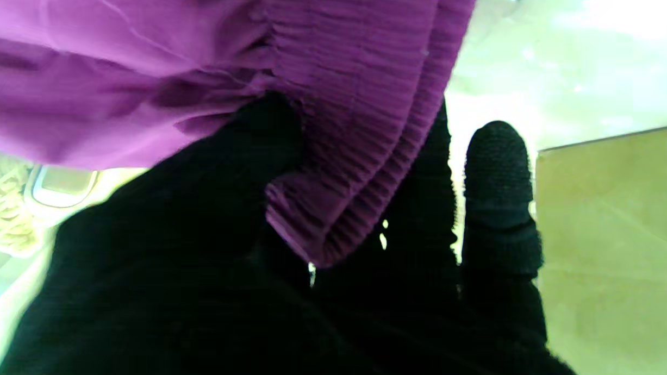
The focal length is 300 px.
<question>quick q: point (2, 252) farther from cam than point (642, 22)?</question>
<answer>yep</answer>
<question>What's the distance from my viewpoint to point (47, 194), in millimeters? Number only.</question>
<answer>519</answer>
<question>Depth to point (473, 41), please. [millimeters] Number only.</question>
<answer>97</answer>
